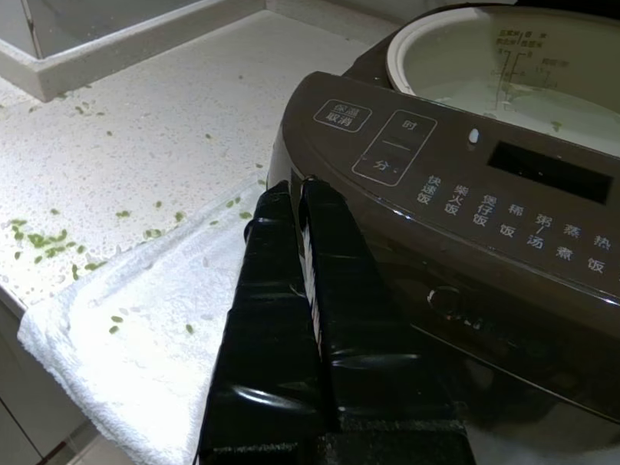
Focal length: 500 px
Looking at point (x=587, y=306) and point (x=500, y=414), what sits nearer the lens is point (x=587, y=306).
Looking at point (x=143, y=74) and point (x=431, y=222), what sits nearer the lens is point (x=431, y=222).
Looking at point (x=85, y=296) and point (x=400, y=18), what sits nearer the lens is point (x=85, y=296).
